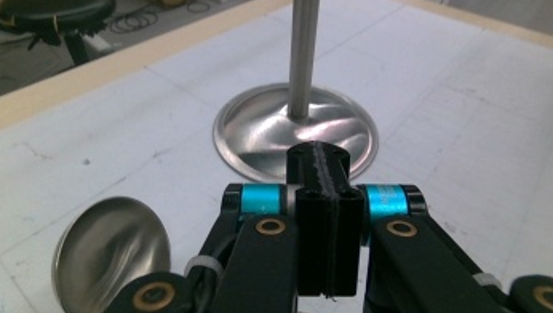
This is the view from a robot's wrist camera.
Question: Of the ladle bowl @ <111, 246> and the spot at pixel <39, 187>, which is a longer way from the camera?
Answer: Probably the spot at pixel <39, 187>.

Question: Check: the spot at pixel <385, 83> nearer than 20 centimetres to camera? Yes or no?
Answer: No.

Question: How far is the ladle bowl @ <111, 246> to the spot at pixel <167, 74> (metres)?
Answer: Looks like 0.243 metres.

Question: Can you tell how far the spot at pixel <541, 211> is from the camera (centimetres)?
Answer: 26.0 centimetres from the camera.

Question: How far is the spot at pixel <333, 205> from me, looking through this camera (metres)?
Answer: The depth is 0.074 metres.

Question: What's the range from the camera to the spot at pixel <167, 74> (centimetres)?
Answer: The camera is 38.3 centimetres from the spot at pixel <167, 74>.

